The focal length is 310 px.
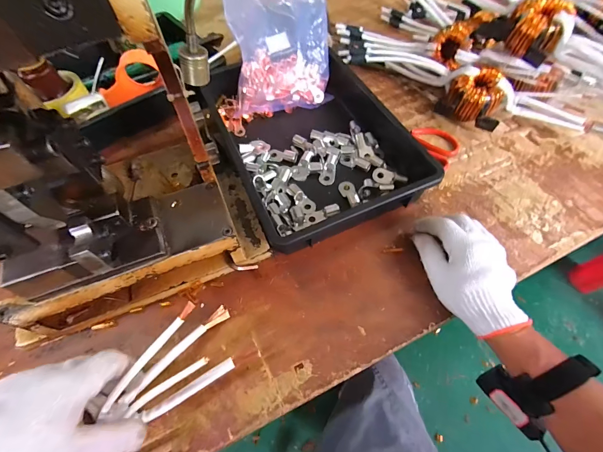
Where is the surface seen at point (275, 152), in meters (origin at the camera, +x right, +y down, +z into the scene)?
(-0.043, -0.121, 0.508)

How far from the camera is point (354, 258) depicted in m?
0.41

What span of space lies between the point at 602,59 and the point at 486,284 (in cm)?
39.4

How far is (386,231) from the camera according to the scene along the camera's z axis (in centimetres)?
43.5

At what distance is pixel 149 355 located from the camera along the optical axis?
277mm

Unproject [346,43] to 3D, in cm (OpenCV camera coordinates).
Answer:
(9.2, -37.5, 63.6)

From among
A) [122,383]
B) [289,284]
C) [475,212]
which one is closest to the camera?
[122,383]

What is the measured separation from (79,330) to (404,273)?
0.40 meters

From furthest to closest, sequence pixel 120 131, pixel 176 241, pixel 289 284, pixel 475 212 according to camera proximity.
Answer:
1. pixel 120 131
2. pixel 475 212
3. pixel 289 284
4. pixel 176 241

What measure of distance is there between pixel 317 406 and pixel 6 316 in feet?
2.89

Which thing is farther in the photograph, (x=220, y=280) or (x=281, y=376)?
(x=220, y=280)

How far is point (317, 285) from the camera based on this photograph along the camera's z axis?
0.40 m

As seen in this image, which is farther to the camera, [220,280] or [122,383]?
[220,280]

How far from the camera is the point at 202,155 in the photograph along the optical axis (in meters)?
0.38

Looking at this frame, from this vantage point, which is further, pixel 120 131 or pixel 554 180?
pixel 120 131

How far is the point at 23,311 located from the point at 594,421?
1.746 ft

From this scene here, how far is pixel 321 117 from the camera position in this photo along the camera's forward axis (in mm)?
590

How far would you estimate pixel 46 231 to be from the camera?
29.1 centimetres

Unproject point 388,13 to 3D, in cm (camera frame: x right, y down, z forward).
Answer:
(19.7, -48.2, 70.4)

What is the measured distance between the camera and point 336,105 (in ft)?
1.92

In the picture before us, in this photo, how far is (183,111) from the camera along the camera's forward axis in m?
0.37

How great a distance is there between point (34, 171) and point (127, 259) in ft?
0.45

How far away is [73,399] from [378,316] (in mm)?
297
